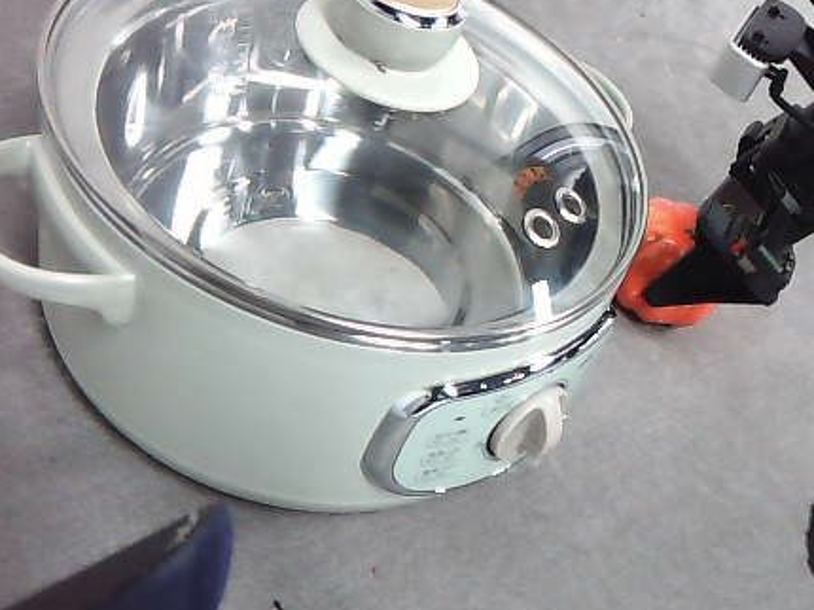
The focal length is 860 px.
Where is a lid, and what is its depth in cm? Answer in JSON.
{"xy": [311, 122], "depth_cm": 43.7}
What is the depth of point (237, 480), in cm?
34.1
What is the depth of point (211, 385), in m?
0.30
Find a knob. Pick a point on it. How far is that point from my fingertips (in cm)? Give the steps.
Where the fingertips would meet: pixel (524, 525), depth: about 13.3 cm
Knob: pixel (530, 427), depth: about 34.5 cm
Ahead = object depth - fingertip depth = 34.5 - 13.3 = 21.2 cm
Right of the fingertips: about 0.3 cm
Down from the fingertips: about 0.4 cm
Straight-line distance = sqrt(ahead^2 + right^2 + down^2) = sqrt(21.2^2 + 0.3^2 + 0.4^2) = 21.2 cm
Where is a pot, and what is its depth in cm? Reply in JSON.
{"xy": [341, 203], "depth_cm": 47.7}
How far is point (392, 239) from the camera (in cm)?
48.7
